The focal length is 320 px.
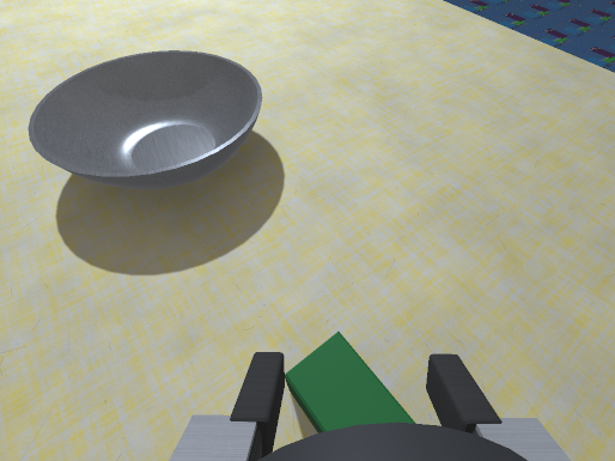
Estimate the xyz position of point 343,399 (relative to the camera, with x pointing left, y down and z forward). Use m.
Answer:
(-0.015, 0.067, 0.126)

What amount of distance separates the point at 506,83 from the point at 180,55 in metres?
0.324

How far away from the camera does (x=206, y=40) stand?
394mm

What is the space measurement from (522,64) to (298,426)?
43.3cm

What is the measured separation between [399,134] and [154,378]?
253 millimetres

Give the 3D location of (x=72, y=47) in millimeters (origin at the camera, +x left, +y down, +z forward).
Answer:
(261, -204, 383)

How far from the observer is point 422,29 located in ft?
1.355

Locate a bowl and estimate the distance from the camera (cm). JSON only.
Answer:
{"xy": [147, 119], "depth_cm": 28.7}

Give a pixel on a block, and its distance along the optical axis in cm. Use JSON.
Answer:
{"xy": [341, 389], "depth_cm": 12.8}

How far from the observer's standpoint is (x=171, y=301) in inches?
7.58

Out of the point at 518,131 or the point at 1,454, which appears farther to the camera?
the point at 518,131

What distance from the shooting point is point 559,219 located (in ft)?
0.725

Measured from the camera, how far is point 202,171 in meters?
0.215

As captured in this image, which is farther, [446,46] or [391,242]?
[446,46]

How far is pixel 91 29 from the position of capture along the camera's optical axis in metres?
0.411

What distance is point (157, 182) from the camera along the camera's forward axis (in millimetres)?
204

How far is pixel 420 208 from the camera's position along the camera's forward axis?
0.755 ft

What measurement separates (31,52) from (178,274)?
1.172ft
